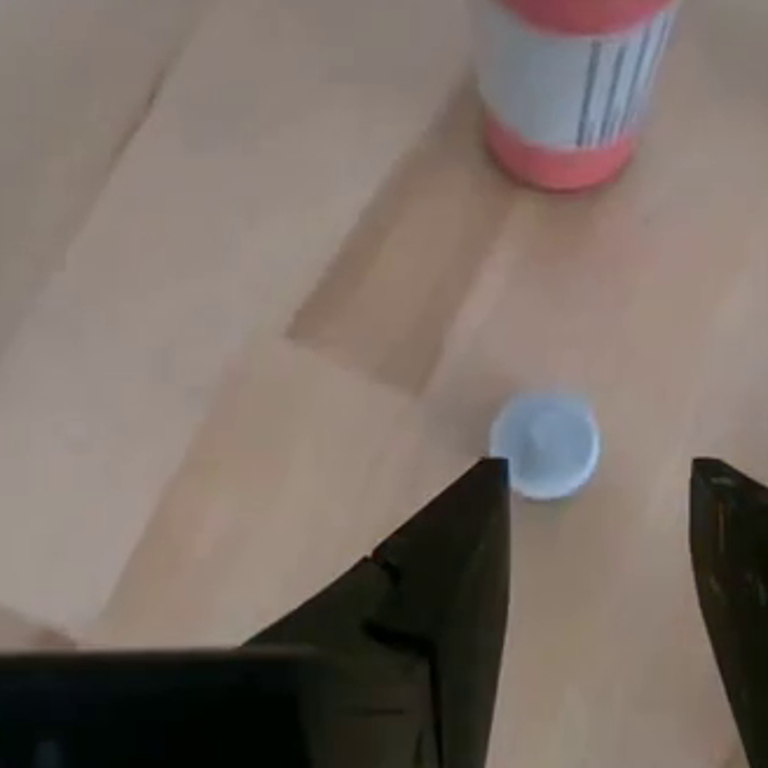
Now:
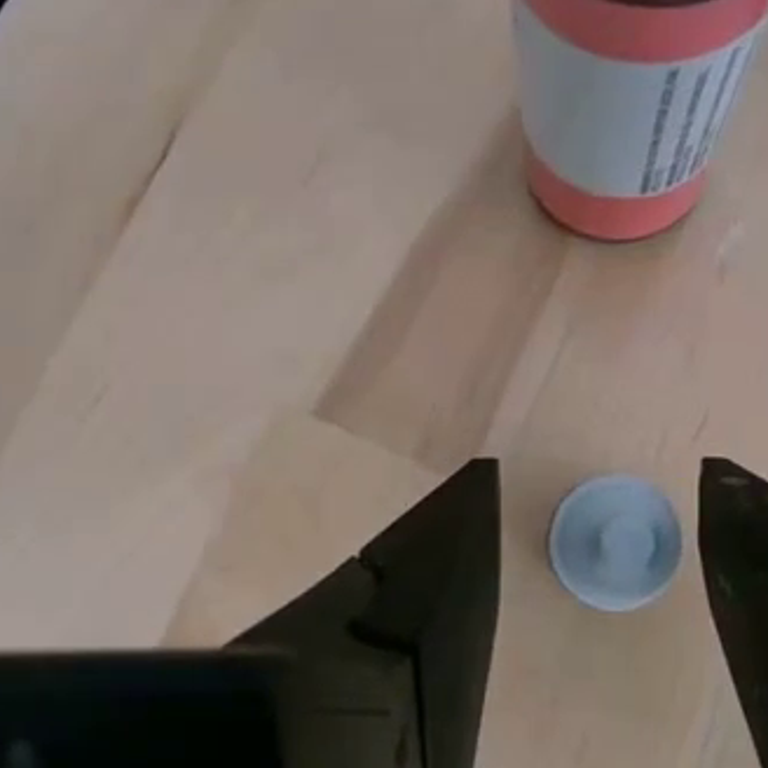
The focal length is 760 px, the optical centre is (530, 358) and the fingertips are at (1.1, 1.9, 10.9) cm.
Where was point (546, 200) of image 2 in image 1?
[498, 152]
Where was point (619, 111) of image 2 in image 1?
[557, 77]
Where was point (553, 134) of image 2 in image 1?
[504, 95]
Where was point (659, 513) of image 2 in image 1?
[585, 416]
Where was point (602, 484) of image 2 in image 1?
[540, 395]
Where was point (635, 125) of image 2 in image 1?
[570, 89]
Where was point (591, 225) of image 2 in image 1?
[536, 176]
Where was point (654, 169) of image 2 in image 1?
[587, 128]
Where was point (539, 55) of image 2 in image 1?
[491, 27]
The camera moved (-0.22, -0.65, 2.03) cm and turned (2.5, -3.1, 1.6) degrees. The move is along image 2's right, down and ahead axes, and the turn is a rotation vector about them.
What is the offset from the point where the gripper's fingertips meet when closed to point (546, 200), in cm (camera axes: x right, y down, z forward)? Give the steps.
In image 1: (498, 152)
Lens distortion: small
Corrected for the turn = (498, 152) rotated by (-2.5, 3.1, -1.6) degrees = (534, 188)
Parallax in x = 534 - 546 = -12 px
Pixels from centre = 534 - 530 = 4 px
Depth = (focal length × move right - pixels from centre × move ahead) / parallax = (760 × (-0.22) - 4 × 2.03) / (-12) = (-167.2 - 8.12) / (-12) = -175.32 / (-12) = 14.6 cm
Right of the camera = (x - centre x) × depth / focal length = (546 - 530) × 14.6 / 760 = 0.3 cm
Down from the camera = (y - centre y) × depth / focal length = (200 - 358) × 14.6 / 760 = -3.0 cm
Offset = (right, down, depth) - fingertips = (0.3, -3.0, 14.6) - (1.1, 1.9, 10.9) = (-0.8, -4.9, 3.7) cm
Between the fingers? no
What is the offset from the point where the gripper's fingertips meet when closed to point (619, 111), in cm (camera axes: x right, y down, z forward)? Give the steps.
In image 1: (557, 77)
Lens distortion: small
Corrected for the turn = (557, 77) rotated by (-2.5, 3.1, -1.6) degrees = (590, 112)
Parallax in x = 590 - 619 = -29 px
Pixels from centre = 590 - 530 = 60 px
Depth = (focal length × move right - pixels from centre × move ahead) / parallax = (760 × (-0.22) - 60 × 2.03) / (-29) = (-167.2 - 121.8) / (-29) = -289 / (-29) = 10.0 cm
Right of the camera = (x - centre x) × depth / focal length = (619 - 530) × 10.0 / 760 = 1.2 cm
Down from the camera = (y - centre y) × depth / focal length = (111 - 358) × 10.0 / 760 = -3.2 cm
Offset = (right, down, depth) - fingertips = (1.2, -3.2, 10.0) - (1.1, 1.9, 10.9) = (0.1, -5.1, -0.9) cm
Between the fingers? no
